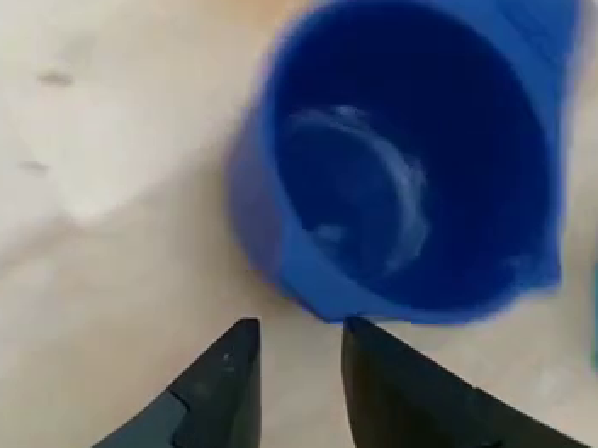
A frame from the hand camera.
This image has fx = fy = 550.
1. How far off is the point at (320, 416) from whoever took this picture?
around 0.149 metres
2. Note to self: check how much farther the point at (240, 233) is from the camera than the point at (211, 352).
around 0.061 metres
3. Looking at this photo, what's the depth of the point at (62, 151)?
around 0.137 metres
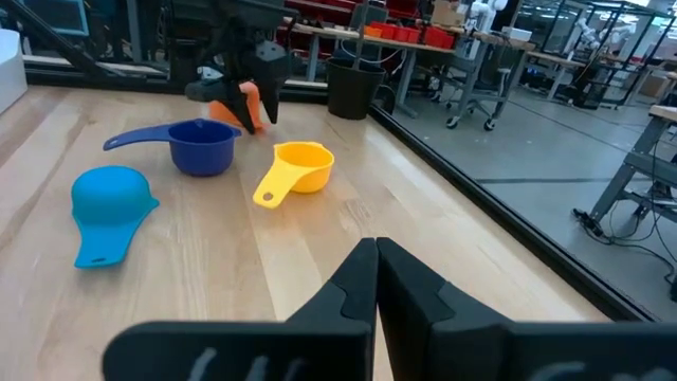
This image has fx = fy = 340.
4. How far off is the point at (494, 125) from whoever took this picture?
around 3.905 metres
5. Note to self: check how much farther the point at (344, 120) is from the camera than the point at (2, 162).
around 0.320 metres
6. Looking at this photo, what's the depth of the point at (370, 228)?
around 0.370 metres
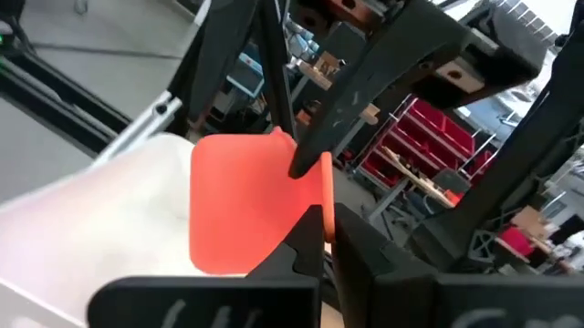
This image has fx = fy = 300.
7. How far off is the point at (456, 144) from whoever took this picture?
around 3.960 metres
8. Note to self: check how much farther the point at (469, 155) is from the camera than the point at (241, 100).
around 1.643 metres
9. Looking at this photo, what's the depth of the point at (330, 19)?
around 0.149 metres
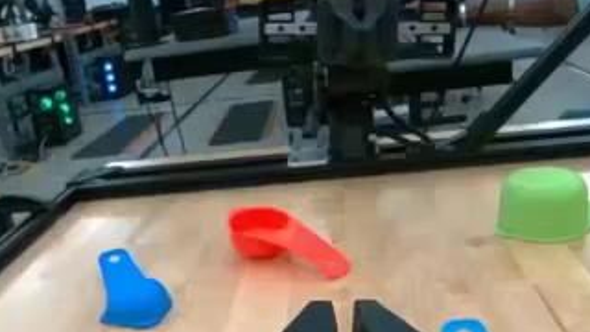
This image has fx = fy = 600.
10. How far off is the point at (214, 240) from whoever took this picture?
around 0.602 metres
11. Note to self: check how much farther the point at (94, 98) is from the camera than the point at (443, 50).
around 5.300 metres
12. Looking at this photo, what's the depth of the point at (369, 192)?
around 0.690 metres
